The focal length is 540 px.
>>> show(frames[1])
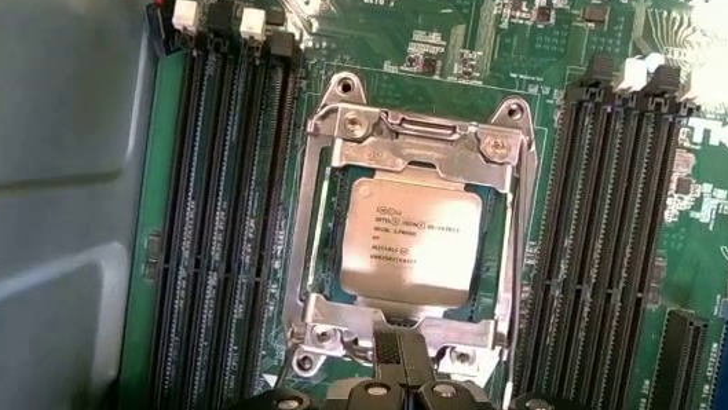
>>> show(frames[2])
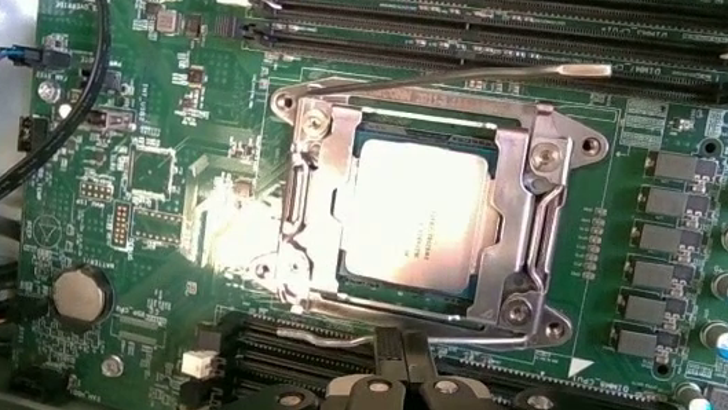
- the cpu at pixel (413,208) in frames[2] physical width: 40mm
